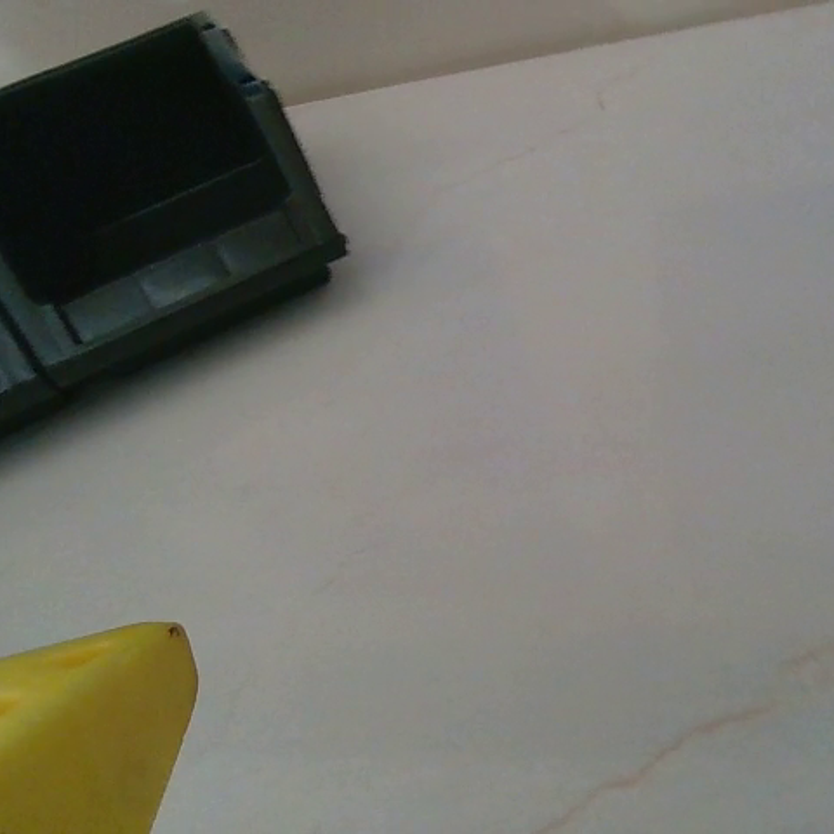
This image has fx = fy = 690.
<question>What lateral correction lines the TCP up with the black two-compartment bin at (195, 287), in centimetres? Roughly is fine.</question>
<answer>13 centimetres left</answer>
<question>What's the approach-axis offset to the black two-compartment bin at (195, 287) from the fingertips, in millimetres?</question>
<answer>186 millimetres</answer>
